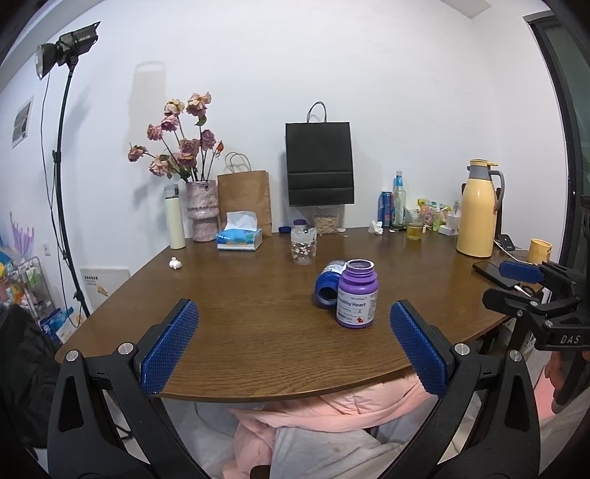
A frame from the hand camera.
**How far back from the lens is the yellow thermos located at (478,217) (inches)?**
20.8 inches

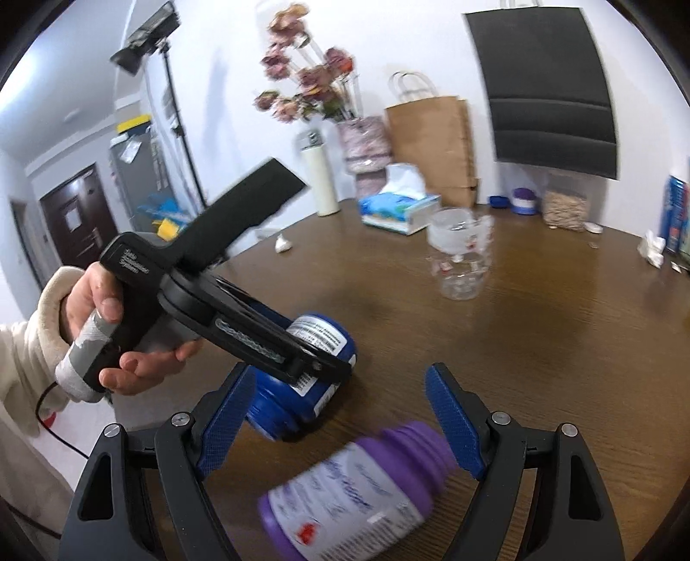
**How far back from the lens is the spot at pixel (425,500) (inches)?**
3.6 inches

